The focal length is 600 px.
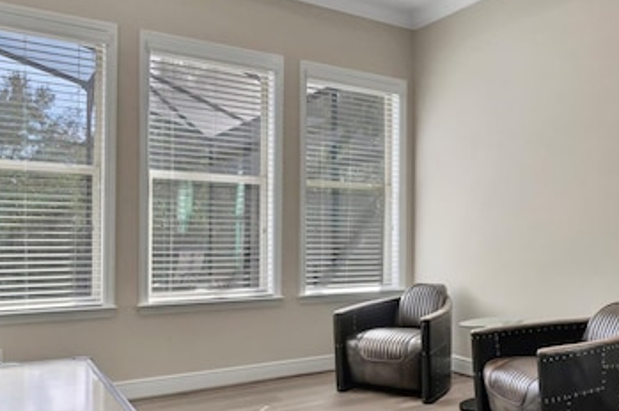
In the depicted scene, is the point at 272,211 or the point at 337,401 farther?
the point at 272,211

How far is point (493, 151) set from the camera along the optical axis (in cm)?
444

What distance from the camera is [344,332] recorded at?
4312 millimetres

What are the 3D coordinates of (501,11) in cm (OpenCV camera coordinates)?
(144, -145, 443)

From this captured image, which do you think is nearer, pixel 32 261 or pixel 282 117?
pixel 32 261

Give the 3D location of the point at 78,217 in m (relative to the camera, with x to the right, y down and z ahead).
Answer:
(-1.44, 0.08, 4.13)

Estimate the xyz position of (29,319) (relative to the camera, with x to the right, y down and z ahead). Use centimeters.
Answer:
(-166, 70, 391)

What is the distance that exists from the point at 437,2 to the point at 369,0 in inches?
22.1

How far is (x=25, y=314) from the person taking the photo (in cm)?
390

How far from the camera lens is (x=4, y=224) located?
3922mm

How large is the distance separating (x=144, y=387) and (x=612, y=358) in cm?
298

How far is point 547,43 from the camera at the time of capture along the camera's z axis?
158 inches

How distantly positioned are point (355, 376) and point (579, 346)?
188cm

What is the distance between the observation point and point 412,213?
17.5 feet

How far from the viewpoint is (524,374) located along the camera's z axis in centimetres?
297

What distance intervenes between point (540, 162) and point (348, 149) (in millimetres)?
1657

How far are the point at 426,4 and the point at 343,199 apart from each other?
179cm

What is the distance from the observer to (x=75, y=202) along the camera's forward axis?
162 inches

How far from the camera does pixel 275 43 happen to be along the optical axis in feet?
15.7

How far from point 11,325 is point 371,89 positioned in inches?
123
